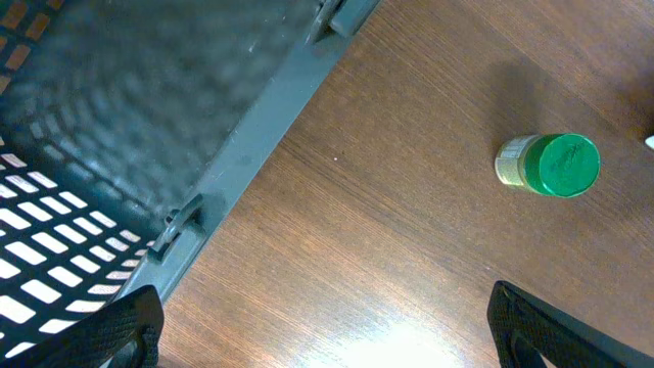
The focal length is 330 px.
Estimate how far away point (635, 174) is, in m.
0.43
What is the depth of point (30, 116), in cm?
34.8
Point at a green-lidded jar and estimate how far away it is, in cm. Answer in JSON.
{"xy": [546, 164], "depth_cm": 33.7}
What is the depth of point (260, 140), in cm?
22.9
